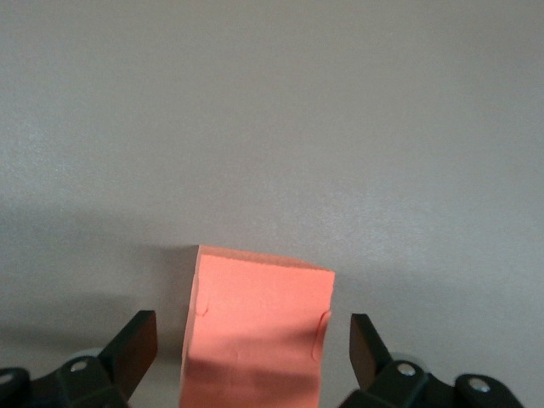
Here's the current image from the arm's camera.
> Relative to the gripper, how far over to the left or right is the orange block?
Best guess: 0.004 meters to the right.
